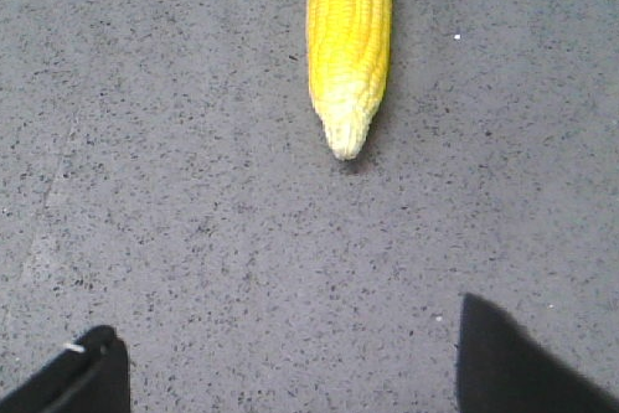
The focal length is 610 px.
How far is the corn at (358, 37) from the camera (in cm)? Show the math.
Actual size ≈ 4.7 cm
Edge pixels: (307, 37), (391, 37)
Size in the image = 391 − 307 = 84 px
Depth = focal length × actual size / size in the image = 610 × 4.7 / 84 = 34.1 cm
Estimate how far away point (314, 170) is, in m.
0.33
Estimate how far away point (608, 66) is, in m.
0.38
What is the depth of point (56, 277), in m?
0.29
